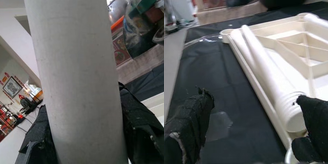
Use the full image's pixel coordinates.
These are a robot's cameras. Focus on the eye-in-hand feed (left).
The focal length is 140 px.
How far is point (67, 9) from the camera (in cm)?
5.3
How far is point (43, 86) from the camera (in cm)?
6.2
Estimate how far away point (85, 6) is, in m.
0.054
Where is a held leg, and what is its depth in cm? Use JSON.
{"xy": [79, 85], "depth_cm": 5.4}
